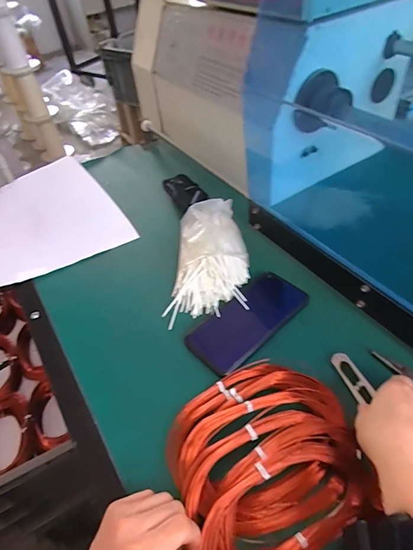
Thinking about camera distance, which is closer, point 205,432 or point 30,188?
point 205,432

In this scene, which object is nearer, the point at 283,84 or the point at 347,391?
the point at 347,391

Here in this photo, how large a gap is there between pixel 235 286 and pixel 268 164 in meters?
0.231

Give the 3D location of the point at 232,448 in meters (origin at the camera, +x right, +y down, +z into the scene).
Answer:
(0.025, 0.166, 0.345)

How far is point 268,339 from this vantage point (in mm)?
446

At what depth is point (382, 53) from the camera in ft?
1.920

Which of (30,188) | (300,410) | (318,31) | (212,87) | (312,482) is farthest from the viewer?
(30,188)

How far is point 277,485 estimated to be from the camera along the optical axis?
33.4 cm

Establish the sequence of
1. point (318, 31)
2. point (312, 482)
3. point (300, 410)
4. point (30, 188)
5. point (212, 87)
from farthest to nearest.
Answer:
point (30, 188) > point (212, 87) > point (318, 31) > point (300, 410) > point (312, 482)

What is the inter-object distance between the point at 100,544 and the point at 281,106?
0.554m

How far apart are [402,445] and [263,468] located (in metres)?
0.118

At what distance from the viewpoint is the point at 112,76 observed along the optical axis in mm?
2122

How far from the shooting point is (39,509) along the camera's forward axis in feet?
2.383

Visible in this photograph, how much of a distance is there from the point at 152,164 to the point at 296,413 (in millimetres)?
634

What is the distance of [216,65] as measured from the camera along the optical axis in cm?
63.2

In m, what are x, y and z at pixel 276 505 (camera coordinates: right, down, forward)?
(0.062, 0.207, 0.324)

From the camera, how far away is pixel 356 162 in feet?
2.333

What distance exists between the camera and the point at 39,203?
0.749 m

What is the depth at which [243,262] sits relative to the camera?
0.530m

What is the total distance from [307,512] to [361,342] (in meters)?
0.203

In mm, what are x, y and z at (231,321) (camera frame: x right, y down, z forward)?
(32, 60, 466)

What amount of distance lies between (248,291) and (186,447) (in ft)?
0.729

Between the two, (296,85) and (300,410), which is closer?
(300,410)
